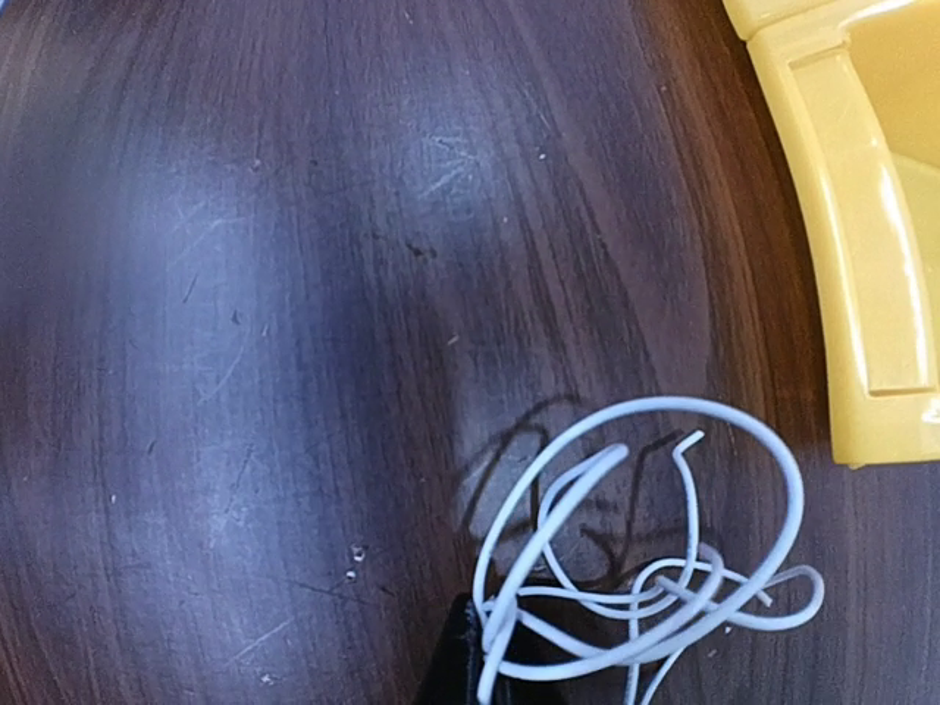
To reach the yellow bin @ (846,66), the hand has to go right.
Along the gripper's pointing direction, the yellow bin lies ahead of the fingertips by 5 centimetres.
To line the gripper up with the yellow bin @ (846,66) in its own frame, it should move 10 centimetres right and 12 centimetres up.
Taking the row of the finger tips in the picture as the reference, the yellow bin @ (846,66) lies above it.
